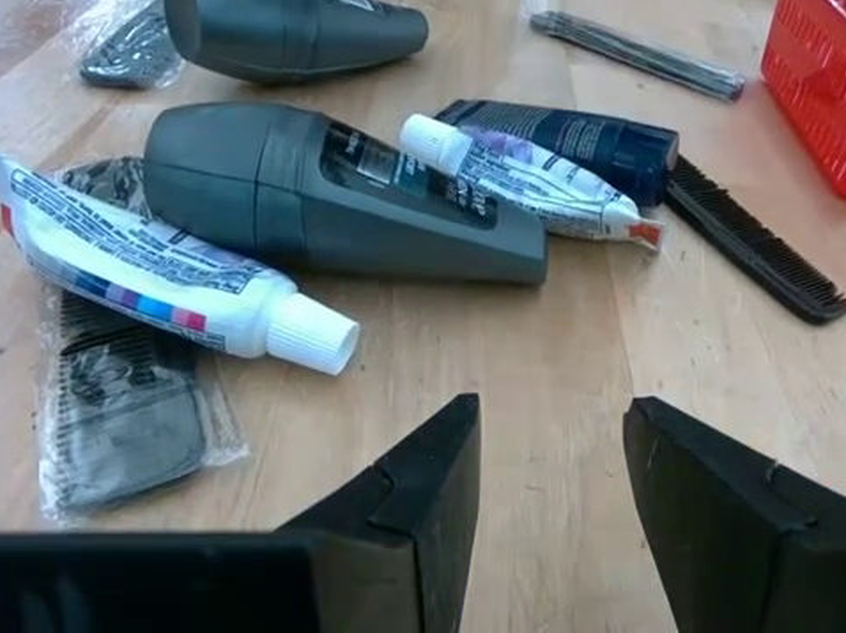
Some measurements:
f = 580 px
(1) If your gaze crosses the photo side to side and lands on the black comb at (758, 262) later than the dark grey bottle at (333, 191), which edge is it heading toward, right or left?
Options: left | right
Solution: right
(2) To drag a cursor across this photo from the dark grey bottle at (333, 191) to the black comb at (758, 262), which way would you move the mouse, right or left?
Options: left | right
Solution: right
